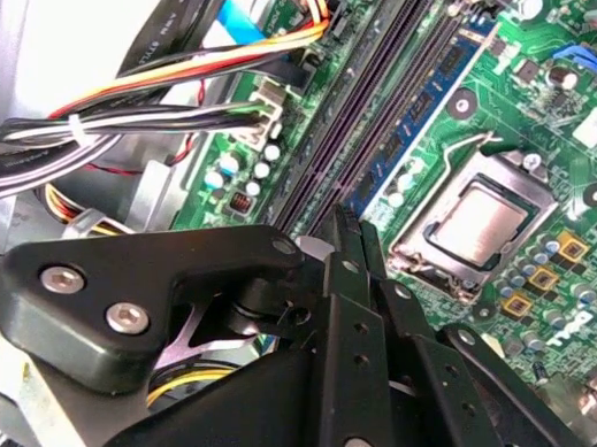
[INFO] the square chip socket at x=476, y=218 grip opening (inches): 3
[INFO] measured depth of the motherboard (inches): 7
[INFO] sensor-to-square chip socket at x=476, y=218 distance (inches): 8
